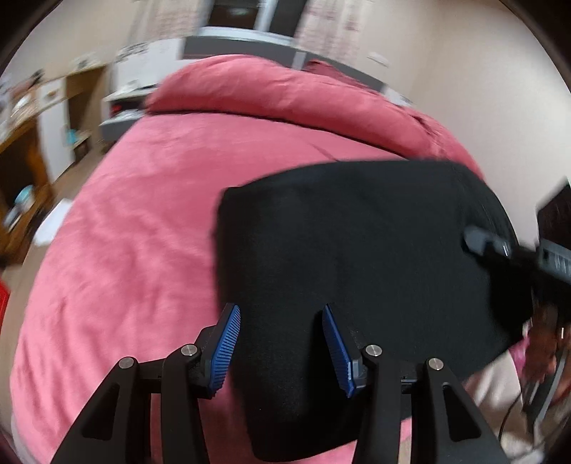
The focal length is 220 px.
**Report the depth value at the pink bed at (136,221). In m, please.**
Maybe 0.249 m.

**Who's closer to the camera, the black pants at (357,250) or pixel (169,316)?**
The black pants at (357,250).

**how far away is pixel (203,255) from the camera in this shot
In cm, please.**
About 24.2 cm from the camera.

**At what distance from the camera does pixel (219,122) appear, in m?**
Estimated at 0.523 m.

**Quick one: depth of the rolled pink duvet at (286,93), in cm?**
It's roughly 55.1 cm from the lens.

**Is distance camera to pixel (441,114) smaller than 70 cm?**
no

